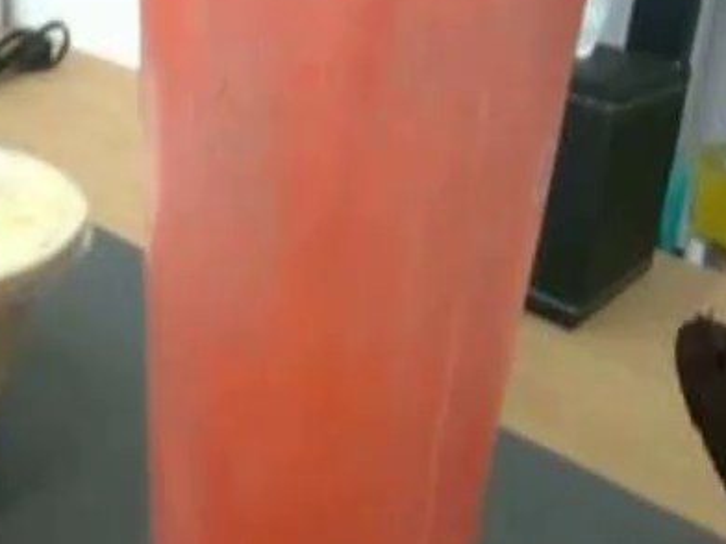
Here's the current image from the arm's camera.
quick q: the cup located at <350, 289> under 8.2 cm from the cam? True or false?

false

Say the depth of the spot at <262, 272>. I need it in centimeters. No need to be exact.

13 cm

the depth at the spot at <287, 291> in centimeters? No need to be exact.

13 cm

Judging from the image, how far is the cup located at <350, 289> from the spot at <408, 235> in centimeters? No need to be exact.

1 cm

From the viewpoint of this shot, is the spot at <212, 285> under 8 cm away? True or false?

false

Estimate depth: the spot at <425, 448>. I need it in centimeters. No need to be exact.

15 cm

